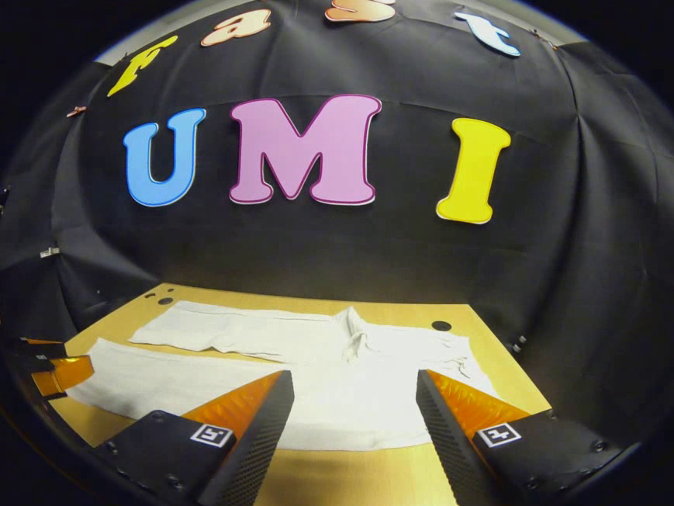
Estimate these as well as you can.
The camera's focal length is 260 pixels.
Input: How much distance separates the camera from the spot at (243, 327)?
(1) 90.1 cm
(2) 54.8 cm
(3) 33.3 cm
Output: (2) 54.8 cm
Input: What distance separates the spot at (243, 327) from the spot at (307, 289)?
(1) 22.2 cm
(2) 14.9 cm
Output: (1) 22.2 cm
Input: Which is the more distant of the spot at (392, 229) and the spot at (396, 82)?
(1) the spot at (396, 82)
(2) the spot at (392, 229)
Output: (2) the spot at (392, 229)
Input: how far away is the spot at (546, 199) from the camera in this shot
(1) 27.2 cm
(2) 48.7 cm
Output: (2) 48.7 cm
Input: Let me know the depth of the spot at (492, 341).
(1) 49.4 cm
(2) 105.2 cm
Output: (1) 49.4 cm
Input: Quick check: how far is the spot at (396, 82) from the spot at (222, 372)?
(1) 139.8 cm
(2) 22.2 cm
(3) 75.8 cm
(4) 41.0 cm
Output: (3) 75.8 cm
